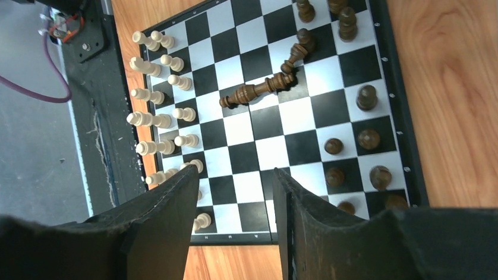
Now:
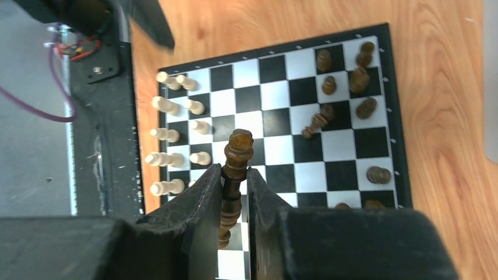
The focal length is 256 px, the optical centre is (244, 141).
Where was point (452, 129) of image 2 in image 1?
[458, 35]
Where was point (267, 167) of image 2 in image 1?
[251, 113]
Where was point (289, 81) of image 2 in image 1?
[264, 17]
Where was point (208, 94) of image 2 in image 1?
[186, 49]
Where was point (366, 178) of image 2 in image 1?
[357, 106]
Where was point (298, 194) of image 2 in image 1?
[286, 136]
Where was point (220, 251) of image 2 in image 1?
[216, 207]
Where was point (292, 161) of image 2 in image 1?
[277, 103]
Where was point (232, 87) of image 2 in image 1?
[209, 35]
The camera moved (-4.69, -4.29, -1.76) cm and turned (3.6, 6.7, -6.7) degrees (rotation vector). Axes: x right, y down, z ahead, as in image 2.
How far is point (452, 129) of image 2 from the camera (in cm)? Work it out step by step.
In image 1: (458, 35)
Lens distortion: small
Without the rotation = (458, 35) rotated by (-3.6, -6.7, 6.7) degrees = (417, 83)
Shift in y = 83 - 129 = -46 px
Pixels from centre = 83 - 141 = -58 px
Depth = (focal length · move down - pixels from centre · move ahead) / shift = (256 · (-4.29) - (-58) · (-1.76)) / (-46) = (-1098.24 - 102.08) / (-46) = -1200.32 / (-46) = 26.1 cm
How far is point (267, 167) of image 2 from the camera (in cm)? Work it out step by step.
In image 1: (251, 113)
Lens distortion: small
Without the rotation = (251, 113) rotated by (-3.6, -6.7, 6.7) degrees = (223, 128)
Shift in x = 223 - 267 = -44 px
Pixels from centre = 223 - 244 = -21 px
Depth = (focal length · move right - pixels from centre · move ahead) / shift = (256 · (-4.69) - (-21) · (-1.76)) / (-44) = (-1200.64 - 36.96) / (-44) = -1237.6 / (-44) = 28.1 cm
